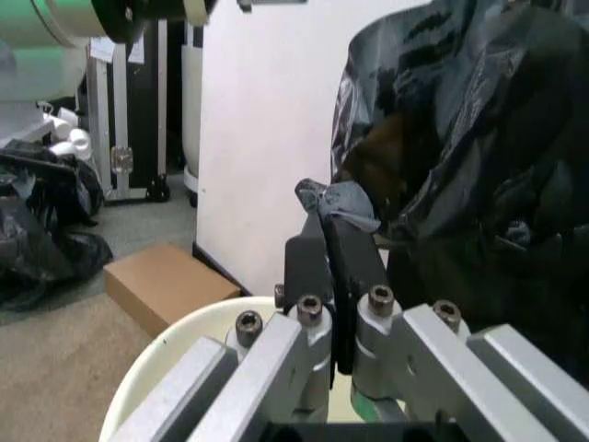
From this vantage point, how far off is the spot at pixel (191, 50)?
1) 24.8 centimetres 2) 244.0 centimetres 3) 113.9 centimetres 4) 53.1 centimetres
3
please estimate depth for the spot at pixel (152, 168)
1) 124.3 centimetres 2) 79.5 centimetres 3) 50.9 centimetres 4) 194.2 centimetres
1
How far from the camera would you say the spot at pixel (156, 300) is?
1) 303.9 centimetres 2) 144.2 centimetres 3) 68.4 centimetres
3
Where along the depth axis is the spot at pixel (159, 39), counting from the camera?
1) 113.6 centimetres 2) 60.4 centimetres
1
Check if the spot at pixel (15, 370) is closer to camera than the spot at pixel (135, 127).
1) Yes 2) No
1
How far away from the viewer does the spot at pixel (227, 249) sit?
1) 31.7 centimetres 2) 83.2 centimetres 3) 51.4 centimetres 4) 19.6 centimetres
2
